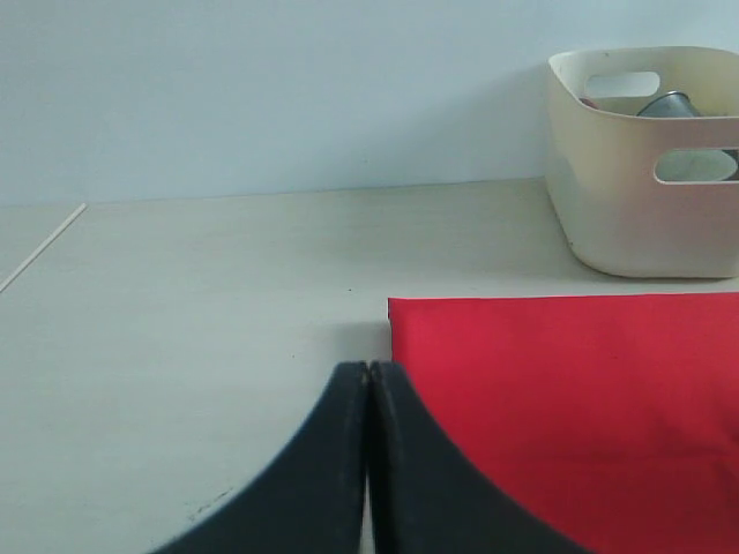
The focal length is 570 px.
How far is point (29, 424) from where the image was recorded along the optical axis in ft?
1.271

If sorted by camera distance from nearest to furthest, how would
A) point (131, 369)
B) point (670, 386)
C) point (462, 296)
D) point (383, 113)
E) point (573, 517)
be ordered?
point (573, 517)
point (670, 386)
point (131, 369)
point (462, 296)
point (383, 113)

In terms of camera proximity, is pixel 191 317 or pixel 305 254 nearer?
pixel 191 317

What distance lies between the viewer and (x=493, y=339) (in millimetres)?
385

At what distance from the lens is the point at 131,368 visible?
429 millimetres

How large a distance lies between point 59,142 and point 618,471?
652mm

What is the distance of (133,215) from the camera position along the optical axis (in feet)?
2.184

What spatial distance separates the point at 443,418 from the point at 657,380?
132 mm

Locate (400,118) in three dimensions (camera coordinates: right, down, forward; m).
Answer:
(0.037, -0.149, 0.637)

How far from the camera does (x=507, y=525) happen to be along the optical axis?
0.209 feet

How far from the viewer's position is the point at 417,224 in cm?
59.3

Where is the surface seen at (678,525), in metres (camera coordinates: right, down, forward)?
(0.146, 0.129, 0.269)

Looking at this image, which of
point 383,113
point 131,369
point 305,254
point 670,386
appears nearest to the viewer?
point 670,386

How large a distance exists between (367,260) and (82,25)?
0.384 m

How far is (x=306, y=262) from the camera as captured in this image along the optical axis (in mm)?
543

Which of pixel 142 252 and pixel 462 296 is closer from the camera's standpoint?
pixel 462 296

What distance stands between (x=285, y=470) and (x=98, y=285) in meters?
0.519

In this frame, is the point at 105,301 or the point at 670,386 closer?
the point at 670,386

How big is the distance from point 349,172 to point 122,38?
276mm

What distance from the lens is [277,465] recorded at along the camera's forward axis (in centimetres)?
7.7

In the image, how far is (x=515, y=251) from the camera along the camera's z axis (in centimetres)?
53.3

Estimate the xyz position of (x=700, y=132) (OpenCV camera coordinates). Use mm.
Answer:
(228, -82, 393)

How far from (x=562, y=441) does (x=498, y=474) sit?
4.3cm
